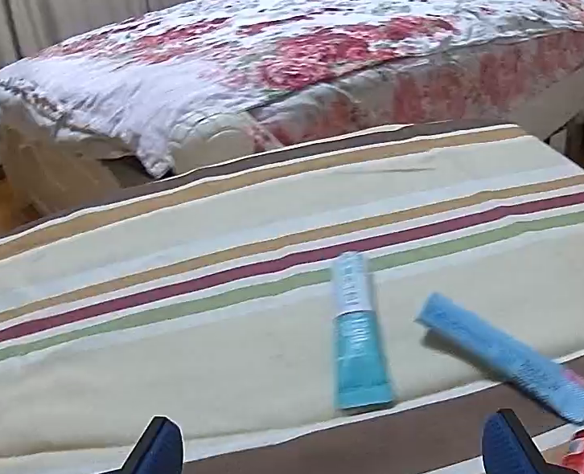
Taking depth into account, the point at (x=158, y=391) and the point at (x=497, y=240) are twenty centimetres apart.
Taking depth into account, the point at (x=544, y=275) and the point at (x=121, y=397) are twenty-three centimetres apart.
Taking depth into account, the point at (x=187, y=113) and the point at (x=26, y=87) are seventy-seven centimetres apart.
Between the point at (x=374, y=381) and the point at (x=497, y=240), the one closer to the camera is the point at (x=374, y=381).
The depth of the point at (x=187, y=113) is fifty-two centimetres.
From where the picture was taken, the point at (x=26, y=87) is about one hundred four centimetres away.
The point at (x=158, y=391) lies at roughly twenty-two centimetres from the camera.
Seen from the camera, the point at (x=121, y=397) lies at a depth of twenty-two centimetres.
